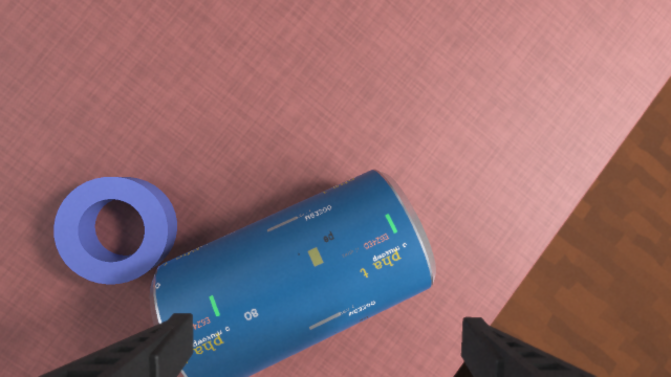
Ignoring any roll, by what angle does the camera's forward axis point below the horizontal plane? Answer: 83 deg
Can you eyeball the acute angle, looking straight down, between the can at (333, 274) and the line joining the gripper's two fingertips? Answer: 25 deg
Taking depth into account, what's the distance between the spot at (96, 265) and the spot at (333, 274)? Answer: 12.4 cm
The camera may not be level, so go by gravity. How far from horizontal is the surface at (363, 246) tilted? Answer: 11 deg
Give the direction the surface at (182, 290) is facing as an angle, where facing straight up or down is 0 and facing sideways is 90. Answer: 40 deg
